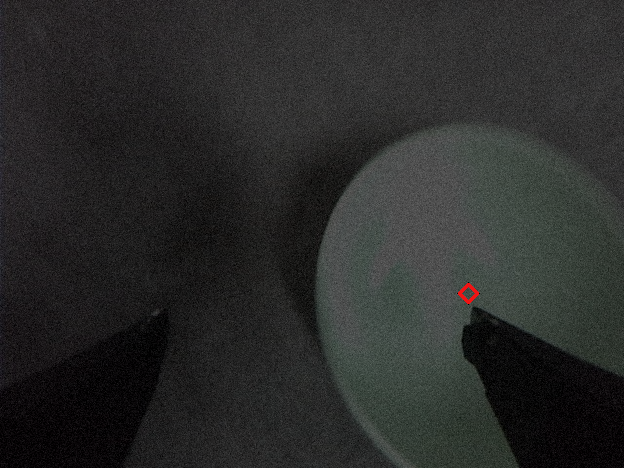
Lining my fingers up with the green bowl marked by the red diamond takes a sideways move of 3 in to the right.
